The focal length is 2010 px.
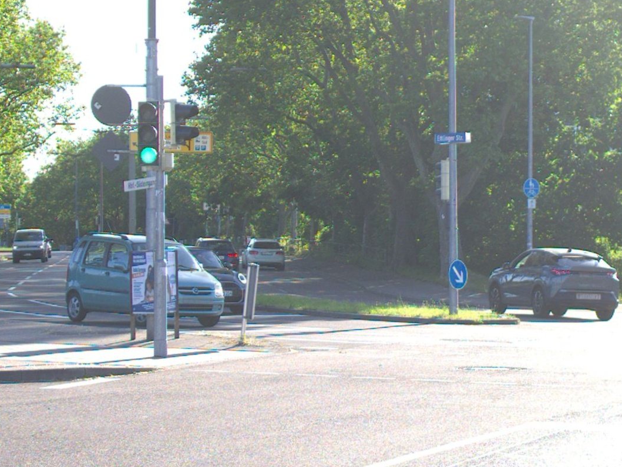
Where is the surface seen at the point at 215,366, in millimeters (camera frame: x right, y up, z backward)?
(-1085, -1490, -22790)

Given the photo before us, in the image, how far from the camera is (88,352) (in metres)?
24.7

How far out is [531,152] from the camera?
235 feet

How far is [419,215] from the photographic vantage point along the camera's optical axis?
79.1 m

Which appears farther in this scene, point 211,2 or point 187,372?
point 211,2

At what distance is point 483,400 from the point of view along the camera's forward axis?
18.2m

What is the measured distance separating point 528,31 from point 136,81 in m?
36.7

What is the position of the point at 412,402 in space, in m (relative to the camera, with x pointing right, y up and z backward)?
(0.91, -1.50, -18.07)

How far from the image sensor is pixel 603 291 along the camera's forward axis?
4553 centimetres

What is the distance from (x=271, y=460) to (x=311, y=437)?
155cm

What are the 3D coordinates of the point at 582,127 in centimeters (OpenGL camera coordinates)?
(942, 364, -6963)

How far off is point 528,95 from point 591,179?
4.75 meters

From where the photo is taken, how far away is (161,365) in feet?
73.5

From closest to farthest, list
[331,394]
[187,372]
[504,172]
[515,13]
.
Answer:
[331,394], [187,372], [515,13], [504,172]

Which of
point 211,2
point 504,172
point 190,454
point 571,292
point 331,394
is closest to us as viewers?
point 190,454

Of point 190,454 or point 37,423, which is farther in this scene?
point 37,423

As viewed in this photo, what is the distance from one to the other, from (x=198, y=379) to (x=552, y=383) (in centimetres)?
366

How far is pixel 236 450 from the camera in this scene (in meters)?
13.9

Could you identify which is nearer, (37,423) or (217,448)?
(217,448)

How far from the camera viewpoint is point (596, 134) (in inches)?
2786

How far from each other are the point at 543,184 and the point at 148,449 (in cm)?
4916

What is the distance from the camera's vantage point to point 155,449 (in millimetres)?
14008

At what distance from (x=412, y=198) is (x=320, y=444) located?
213ft
